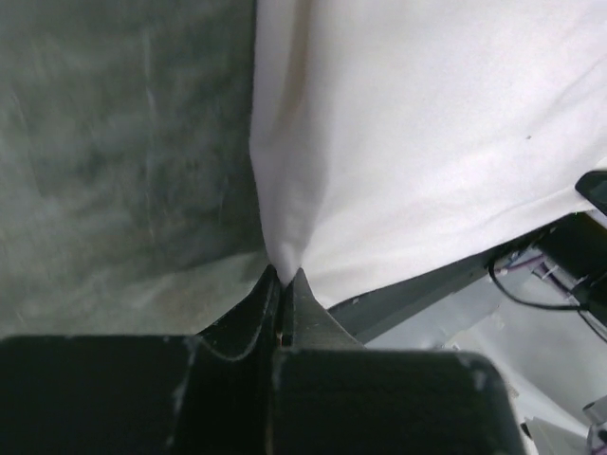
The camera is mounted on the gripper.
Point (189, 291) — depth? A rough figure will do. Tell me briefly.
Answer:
Close to 152 millimeters.
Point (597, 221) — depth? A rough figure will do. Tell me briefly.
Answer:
Close to 390 millimeters.
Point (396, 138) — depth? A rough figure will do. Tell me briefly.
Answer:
Close to 134 millimeters.
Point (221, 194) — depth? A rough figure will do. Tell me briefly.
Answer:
Close to 122 millimeters.
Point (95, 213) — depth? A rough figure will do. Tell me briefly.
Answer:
Close to 101 millimeters.
